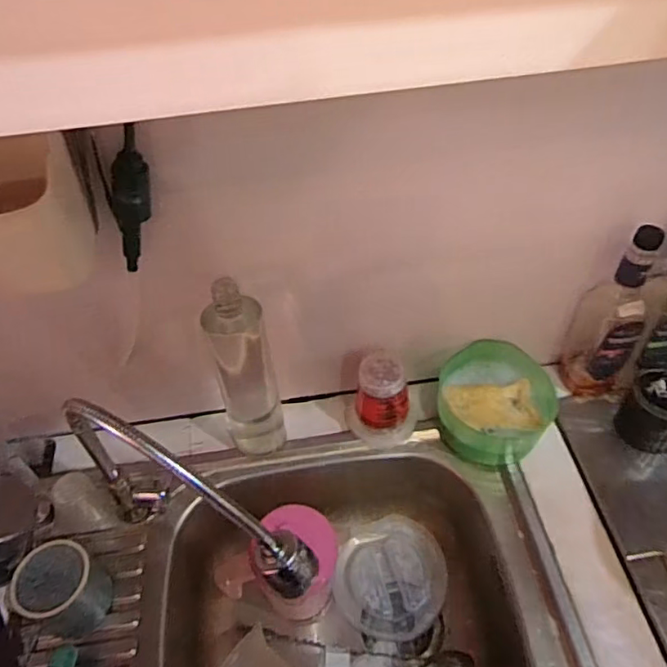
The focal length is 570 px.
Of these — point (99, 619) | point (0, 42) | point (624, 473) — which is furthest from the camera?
point (624, 473)

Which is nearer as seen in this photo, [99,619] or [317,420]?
[99,619]

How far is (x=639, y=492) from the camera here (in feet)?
2.389

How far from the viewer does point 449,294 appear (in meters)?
0.783

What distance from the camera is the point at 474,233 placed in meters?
0.754

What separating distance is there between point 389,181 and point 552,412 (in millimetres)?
368

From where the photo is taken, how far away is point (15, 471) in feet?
2.246

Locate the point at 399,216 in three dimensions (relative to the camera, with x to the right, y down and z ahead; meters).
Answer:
(0.083, -0.148, 0.720)

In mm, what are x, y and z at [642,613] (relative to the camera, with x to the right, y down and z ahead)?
(345, 312, 634)

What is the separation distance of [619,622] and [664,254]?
17.16 inches

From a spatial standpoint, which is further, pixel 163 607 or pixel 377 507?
pixel 377 507

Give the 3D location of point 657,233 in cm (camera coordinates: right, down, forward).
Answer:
(36.7, -11.3, 64.5)

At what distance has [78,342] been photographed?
0.741 m

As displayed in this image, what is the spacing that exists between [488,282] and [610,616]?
1.398ft

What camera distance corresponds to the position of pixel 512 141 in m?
0.721

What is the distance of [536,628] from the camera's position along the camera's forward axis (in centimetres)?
62.9

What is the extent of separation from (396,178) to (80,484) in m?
0.546

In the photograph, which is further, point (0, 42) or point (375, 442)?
point (375, 442)

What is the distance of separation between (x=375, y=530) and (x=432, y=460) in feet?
0.575

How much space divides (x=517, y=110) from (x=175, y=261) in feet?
1.492

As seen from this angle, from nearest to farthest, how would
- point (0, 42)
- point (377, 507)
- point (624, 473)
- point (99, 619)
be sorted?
point (0, 42), point (99, 619), point (624, 473), point (377, 507)

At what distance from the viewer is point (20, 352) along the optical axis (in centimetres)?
71.6

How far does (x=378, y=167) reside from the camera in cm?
68.7
